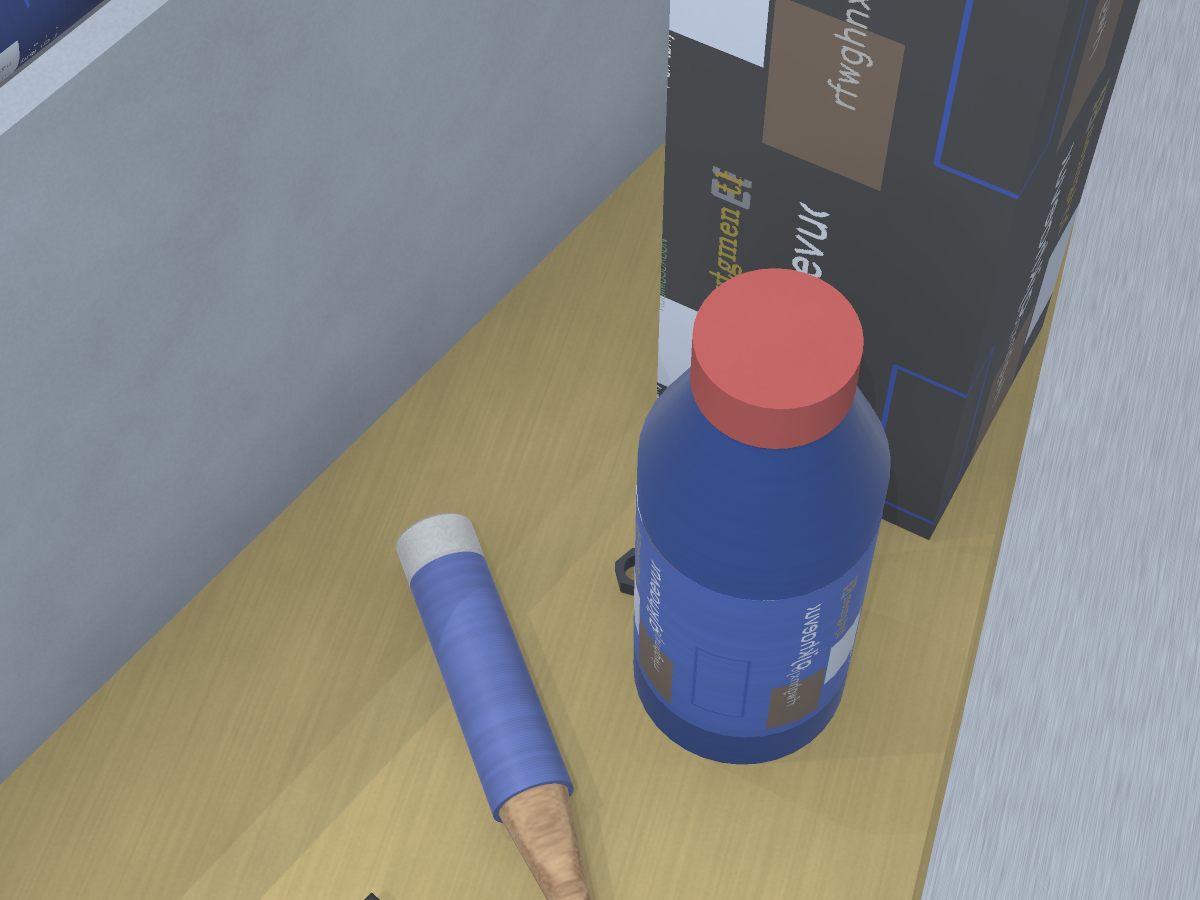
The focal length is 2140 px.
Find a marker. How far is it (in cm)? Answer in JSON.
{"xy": [495, 699], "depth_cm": 46.3}
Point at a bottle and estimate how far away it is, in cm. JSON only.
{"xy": [756, 521], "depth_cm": 39.1}
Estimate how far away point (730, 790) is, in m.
0.47
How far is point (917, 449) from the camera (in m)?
0.48
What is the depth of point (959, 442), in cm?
47.5
